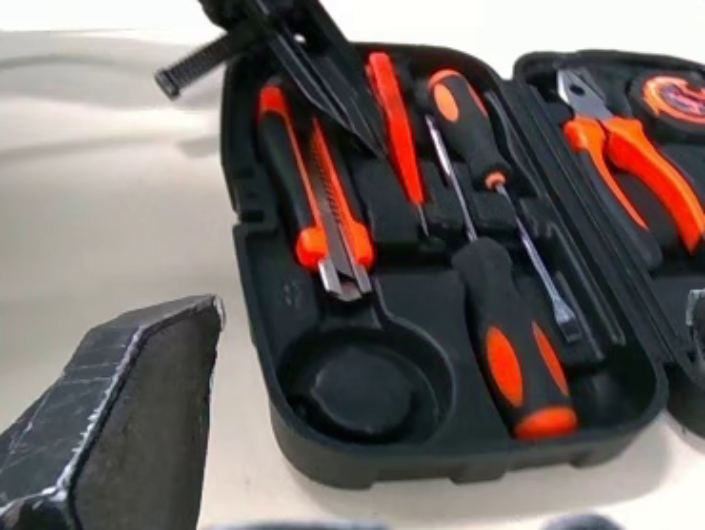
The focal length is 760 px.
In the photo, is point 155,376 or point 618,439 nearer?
point 155,376

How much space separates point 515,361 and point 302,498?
0.079m

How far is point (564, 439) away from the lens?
0.709 ft

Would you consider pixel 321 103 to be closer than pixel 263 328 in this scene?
No

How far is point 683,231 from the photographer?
306 millimetres

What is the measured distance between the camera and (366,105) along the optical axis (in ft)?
1.040

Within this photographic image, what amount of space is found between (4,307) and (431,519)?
16.1cm

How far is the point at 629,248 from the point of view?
0.283 metres

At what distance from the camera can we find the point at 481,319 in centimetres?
25.4

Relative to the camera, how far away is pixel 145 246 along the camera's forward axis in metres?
0.294

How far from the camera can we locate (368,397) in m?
0.232

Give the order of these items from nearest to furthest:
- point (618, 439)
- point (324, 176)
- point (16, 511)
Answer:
1. point (16, 511)
2. point (618, 439)
3. point (324, 176)

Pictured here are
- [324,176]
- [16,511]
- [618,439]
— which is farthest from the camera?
[324,176]

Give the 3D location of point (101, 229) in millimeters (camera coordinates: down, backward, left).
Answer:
(-13, -297, 95)

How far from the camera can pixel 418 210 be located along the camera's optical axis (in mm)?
296

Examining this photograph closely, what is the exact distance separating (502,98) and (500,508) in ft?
0.662

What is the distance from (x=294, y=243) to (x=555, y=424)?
0.110 m

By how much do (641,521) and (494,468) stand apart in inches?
2.11

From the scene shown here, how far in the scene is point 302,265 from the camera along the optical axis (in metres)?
0.265

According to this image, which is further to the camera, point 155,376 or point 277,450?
point 277,450

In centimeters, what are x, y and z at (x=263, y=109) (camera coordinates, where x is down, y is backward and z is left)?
(-6.4, -31.8, 3.6)

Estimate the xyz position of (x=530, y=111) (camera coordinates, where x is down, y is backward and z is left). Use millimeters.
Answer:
(-71, -349, -83)

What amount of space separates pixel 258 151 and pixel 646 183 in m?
0.170
